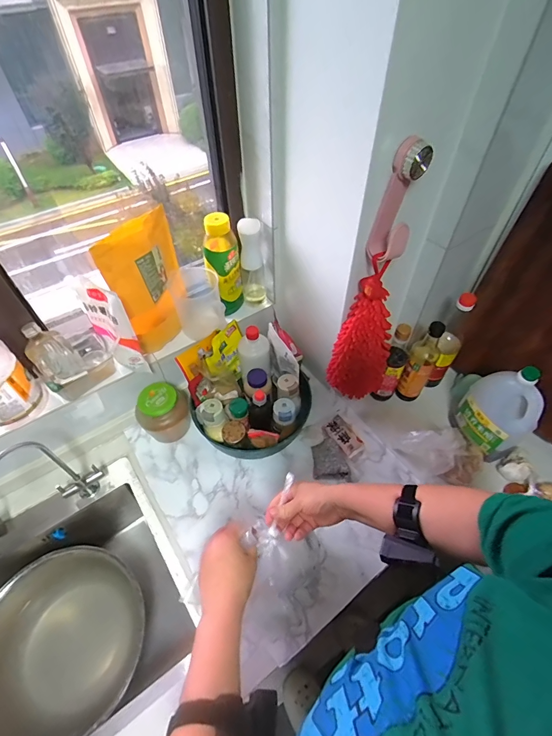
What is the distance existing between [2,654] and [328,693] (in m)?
0.74

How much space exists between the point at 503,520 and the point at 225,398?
0.60 meters

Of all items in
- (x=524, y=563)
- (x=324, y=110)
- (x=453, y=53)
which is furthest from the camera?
(x=453, y=53)

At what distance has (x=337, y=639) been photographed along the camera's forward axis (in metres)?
1.24

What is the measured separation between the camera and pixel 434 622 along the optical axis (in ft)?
0.97

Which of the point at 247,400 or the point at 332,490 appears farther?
the point at 247,400

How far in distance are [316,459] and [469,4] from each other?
84.5 centimetres

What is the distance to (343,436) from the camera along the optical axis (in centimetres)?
85.2

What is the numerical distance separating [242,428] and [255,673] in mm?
420

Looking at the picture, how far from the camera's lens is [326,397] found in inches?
36.39

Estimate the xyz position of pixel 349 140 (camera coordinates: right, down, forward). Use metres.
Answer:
(0.106, -0.330, 0.523)

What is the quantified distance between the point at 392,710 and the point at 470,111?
0.77 meters

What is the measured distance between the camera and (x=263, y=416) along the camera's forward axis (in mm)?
834

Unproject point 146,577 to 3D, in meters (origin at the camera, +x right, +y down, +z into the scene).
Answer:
(-0.299, 0.484, 0.831)

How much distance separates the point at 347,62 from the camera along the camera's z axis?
0.47 metres

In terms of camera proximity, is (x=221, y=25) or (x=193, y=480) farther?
(x=193, y=480)

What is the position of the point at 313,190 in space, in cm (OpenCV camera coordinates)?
(6.7, -32.0, 64.8)

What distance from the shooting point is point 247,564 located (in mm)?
501

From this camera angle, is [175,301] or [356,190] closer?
[356,190]

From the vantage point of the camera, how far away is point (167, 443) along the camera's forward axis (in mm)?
862

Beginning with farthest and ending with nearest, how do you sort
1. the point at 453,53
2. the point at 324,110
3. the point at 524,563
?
the point at 453,53
the point at 324,110
the point at 524,563

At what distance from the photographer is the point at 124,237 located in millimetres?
640

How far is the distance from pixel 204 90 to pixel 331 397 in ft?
2.29
